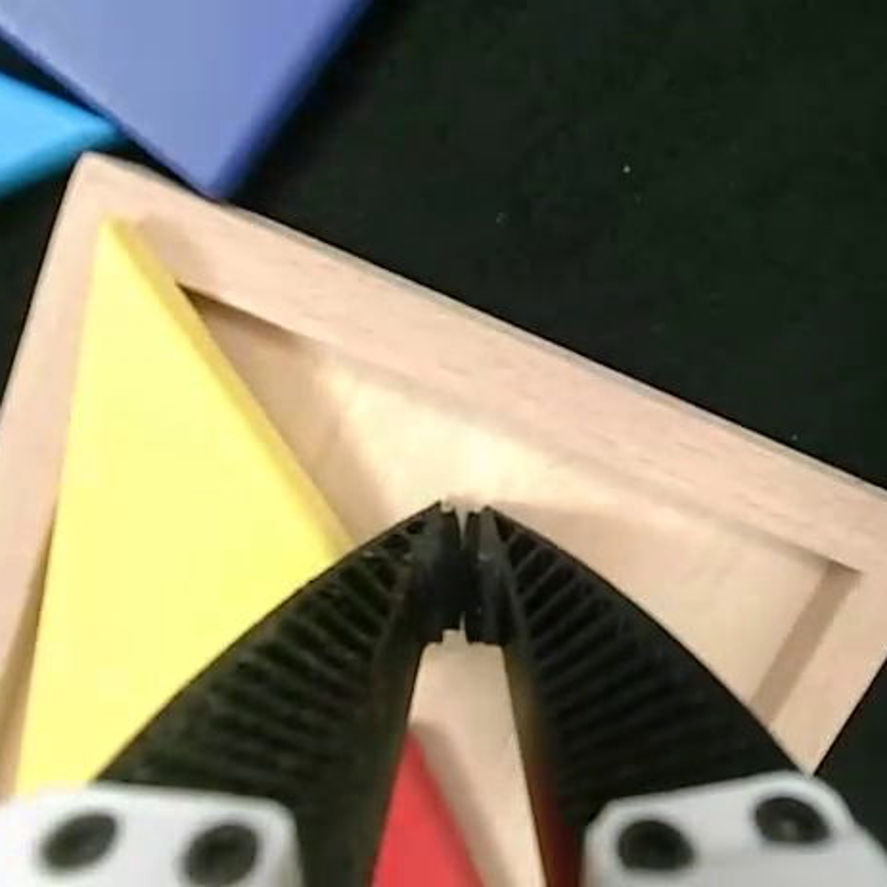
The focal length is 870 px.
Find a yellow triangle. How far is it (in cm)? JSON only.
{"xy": [165, 487], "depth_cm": 11.6}
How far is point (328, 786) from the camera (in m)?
0.081
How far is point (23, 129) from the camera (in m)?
0.107
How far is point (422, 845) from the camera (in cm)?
13.8
